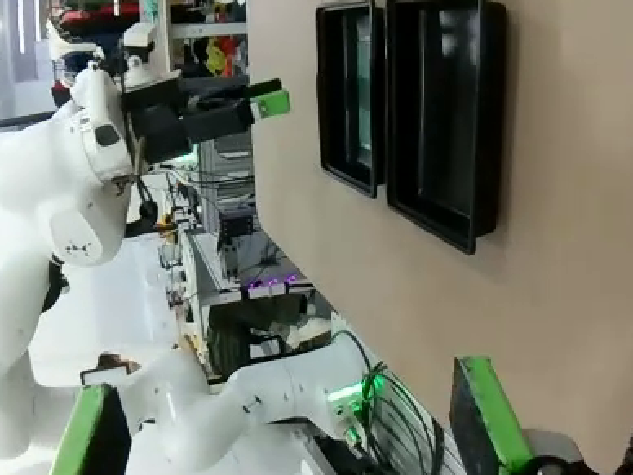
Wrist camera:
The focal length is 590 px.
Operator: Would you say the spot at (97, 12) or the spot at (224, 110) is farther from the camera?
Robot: The spot at (97, 12).
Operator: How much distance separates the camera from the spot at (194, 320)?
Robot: Roughly 271.7 centimeters.
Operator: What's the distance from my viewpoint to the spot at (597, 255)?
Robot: Roughly 33.2 centimeters.
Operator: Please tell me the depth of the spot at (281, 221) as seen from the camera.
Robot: Roughly 96.6 centimeters.
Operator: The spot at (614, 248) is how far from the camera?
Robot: Roughly 31.9 centimeters.
